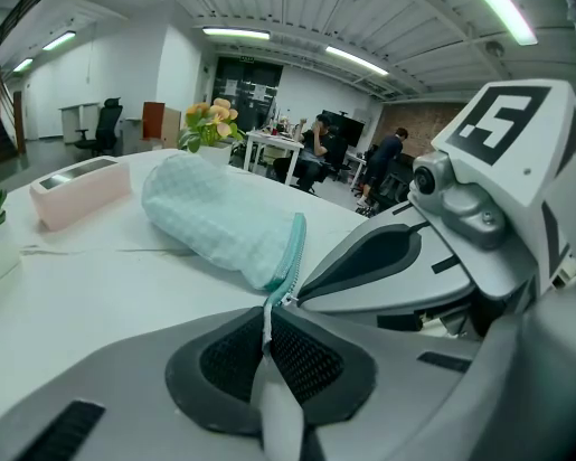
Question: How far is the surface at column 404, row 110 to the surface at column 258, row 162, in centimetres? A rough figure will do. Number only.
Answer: 372

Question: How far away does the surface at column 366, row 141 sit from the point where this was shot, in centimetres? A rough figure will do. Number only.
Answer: 424

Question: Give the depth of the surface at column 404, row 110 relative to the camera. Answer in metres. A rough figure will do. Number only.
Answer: 3.15

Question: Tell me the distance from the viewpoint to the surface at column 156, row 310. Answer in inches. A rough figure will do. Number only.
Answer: 4

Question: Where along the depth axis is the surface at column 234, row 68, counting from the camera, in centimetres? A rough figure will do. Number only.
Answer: 316

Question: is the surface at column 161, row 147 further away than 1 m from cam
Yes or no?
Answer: yes

